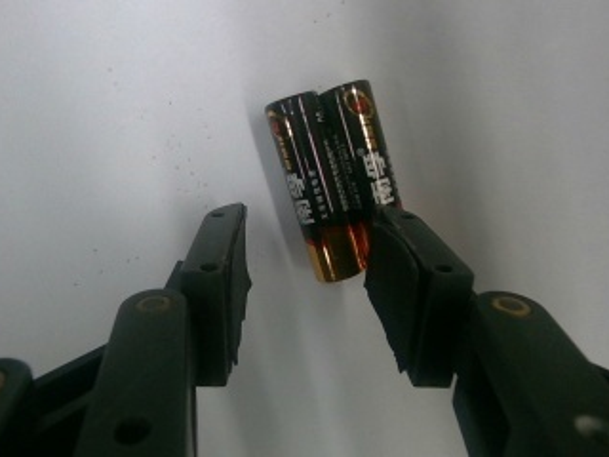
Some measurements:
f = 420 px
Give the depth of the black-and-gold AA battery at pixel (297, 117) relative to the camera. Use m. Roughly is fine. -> It's about 0.10 meters away.
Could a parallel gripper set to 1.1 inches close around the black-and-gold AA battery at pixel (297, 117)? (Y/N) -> Y
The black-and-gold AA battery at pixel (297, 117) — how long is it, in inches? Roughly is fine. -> It's about 2 inches long.
